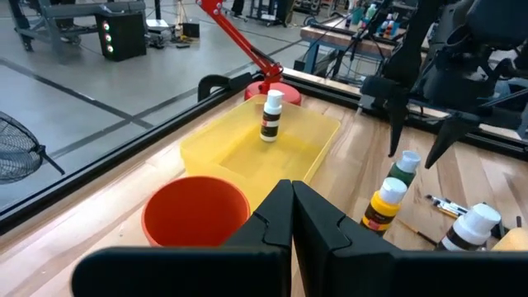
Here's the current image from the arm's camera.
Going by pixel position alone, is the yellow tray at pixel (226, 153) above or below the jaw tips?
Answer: Above.
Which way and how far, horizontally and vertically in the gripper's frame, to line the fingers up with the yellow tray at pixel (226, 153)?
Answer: 8.4 centimeters to the left; 11.6 centimeters down.
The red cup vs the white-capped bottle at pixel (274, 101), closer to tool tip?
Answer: The red cup.
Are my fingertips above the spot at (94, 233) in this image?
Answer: Yes.
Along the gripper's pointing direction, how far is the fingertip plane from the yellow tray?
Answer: ~36.6 centimeters.
